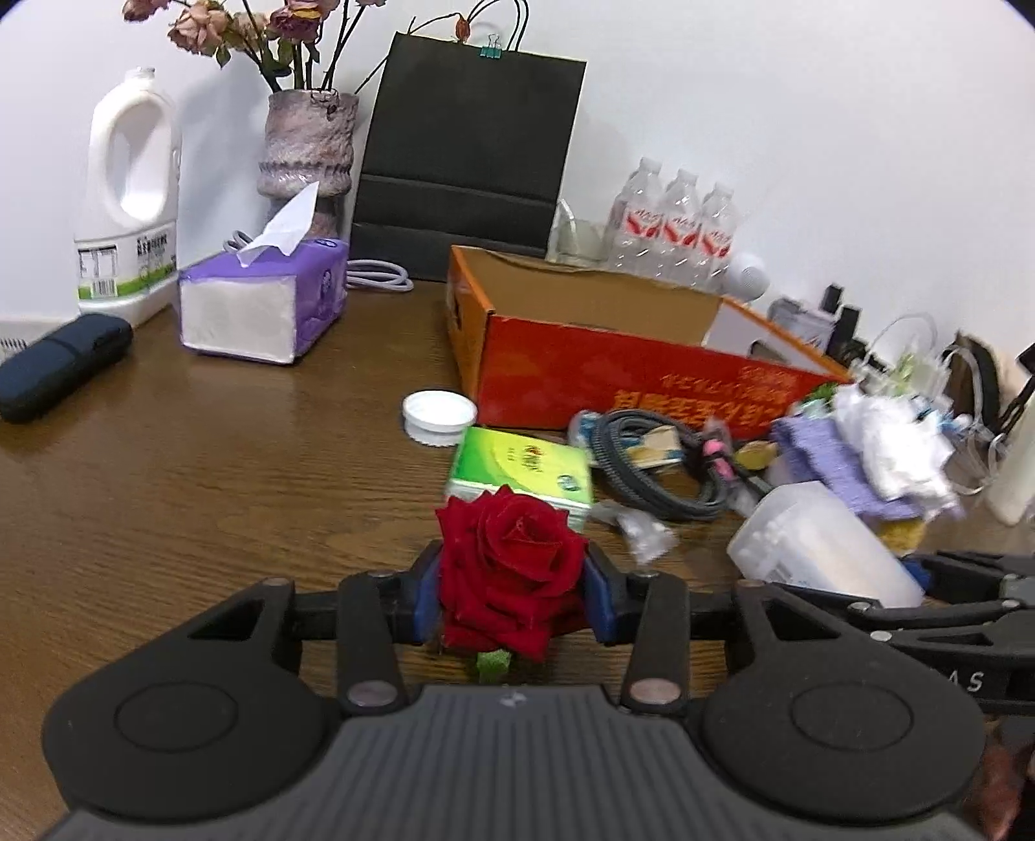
<question>Pulled directly away from the camera, would the purple tissue pack lead the way ahead of the red rose @ (x=512, y=556)?
(A) no
(B) yes</question>
<answer>B</answer>
<question>After turning this image a quarter turn clockwise, is the purple tissue pack above or below the red rose @ (x=512, y=556)?
(A) above
(B) below</question>
<answer>A</answer>
<question>A robot reported the red rose @ (x=512, y=556) as the less distant object compared with the white cap @ (x=436, y=418). Was that report accurate?
(A) no
(B) yes</question>
<answer>B</answer>
<question>For someone standing across from the camera and looking straight back at it, is the purple tissue pack to the left or right of the white cap @ (x=436, y=418)?
(A) right
(B) left</question>
<answer>A</answer>
